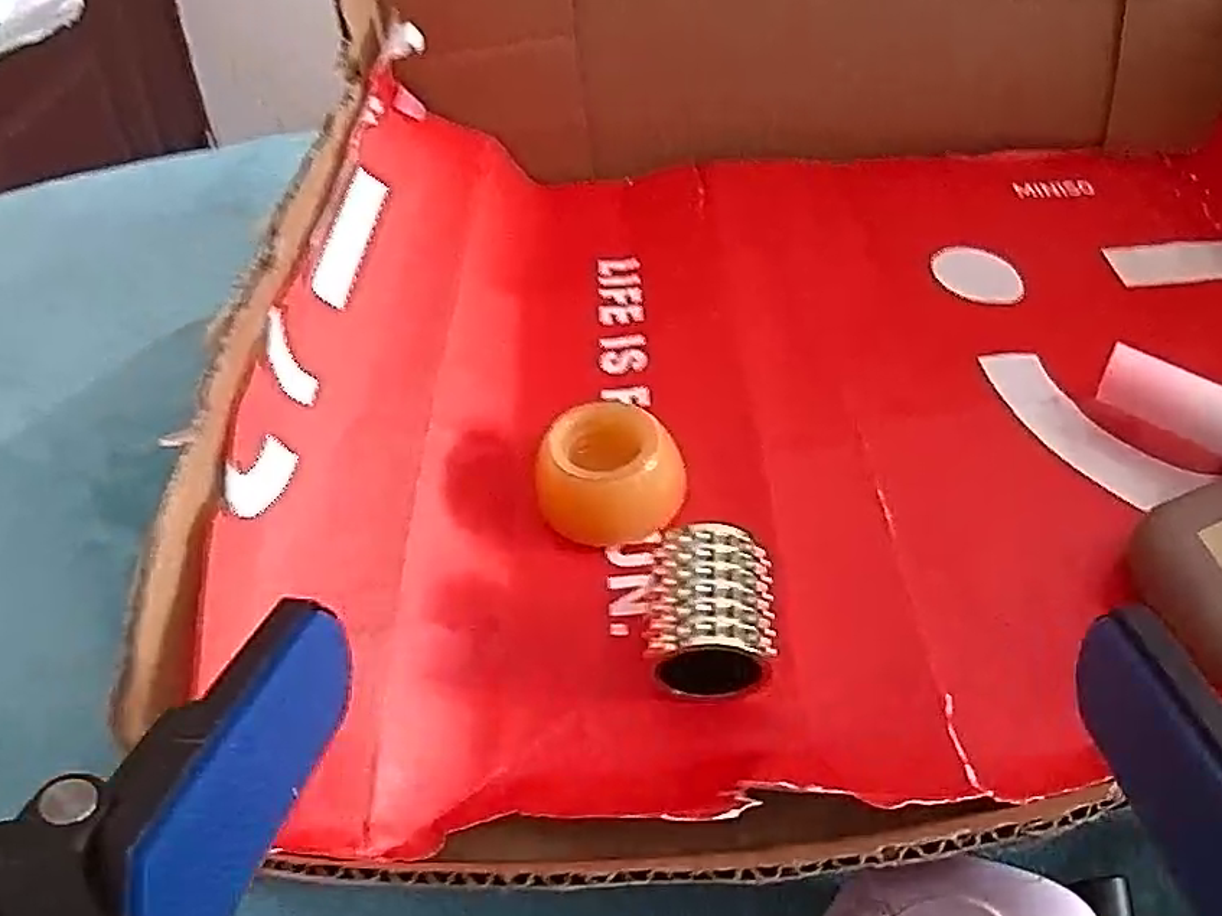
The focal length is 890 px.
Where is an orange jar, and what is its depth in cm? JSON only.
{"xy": [608, 475], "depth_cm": 20.3}
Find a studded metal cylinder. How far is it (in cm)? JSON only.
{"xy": [711, 573], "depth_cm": 17.8}
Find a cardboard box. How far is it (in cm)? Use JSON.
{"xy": [631, 0], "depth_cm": 29.5}
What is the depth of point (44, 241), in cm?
34.1
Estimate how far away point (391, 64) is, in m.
0.30
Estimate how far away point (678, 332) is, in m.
0.27
